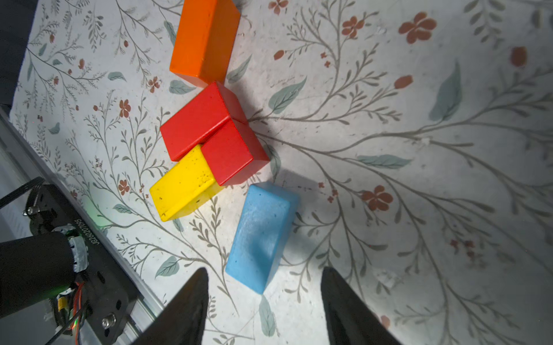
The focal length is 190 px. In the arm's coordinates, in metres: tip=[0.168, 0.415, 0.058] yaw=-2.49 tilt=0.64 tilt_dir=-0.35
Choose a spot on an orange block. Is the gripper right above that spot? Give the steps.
Orange block: at (210, 18)
Where the gripper would land: (292, 249)
Offset right in the image ≈ -0.048 m
Offset up in the image ≈ 0.146 m
Image right, in the arm's axes = (cos(yaw), sin(yaw)) = (cos(-2.49), sin(-2.49)) = (-0.795, -0.606)
Image up, in the arm's axes = (-sin(yaw), cos(yaw)) = (0.606, -0.795)
Move = offset right · image right + offset up · image up = -0.048 · (-0.795, -0.606) + 0.146 · (0.606, -0.795) = (0.127, -0.087) m
Target = tip + move = (0.168, 0.415) + (0.127, -0.087) = (0.295, 0.328) m
Length of the move = √(0.127² + (-0.087)²) = 0.154 m
Lined up (within 0.02 m)? 0.154 ≥ 0.02, so no
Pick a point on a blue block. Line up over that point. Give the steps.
Blue block: at (269, 209)
Where the gripper would land: (292, 249)
Offset right in the image ≈ -0.006 m
Offset up in the image ≈ 0.030 m
Image right, in the arm's axes = (cos(yaw), sin(yaw)) = (cos(-2.49), sin(-2.49)) = (-0.795, -0.606)
Image up, in the arm's axes = (-sin(yaw), cos(yaw)) = (0.606, -0.795)
Move = offset right · image right + offset up · image up = -0.006 · (-0.795, -0.606) + 0.030 · (0.606, -0.795) = (0.023, -0.020) m
Target = tip + move = (0.168, 0.415) + (0.023, -0.020) = (0.191, 0.395) m
Length of the move = √(0.023² + (-0.020)²) = 0.030 m
Lined up before moving (within 0.02 m)? 0.030 ≥ 0.02, so no
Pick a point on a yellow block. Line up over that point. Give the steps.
Yellow block: at (187, 186)
Where the gripper would land: (292, 249)
Offset right in the image ≈ -0.068 m
Offset up in the image ≈ 0.041 m
Image right, in the arm's axes = (cos(yaw), sin(yaw)) = (cos(-2.49), sin(-2.49)) = (-0.795, -0.606)
Image up, in the arm's axes = (-sin(yaw), cos(yaw)) = (0.606, -0.795)
Move = offset right · image right + offset up · image up = -0.068 · (-0.795, -0.606) + 0.041 · (0.606, -0.795) = (0.079, 0.009) m
Target = tip + move = (0.168, 0.415) + (0.079, 0.009) = (0.247, 0.424) m
Length of the move = √(0.079² + 0.009²) = 0.080 m
Lined up before moving (within 0.02 m)? 0.080 ≥ 0.02, so no
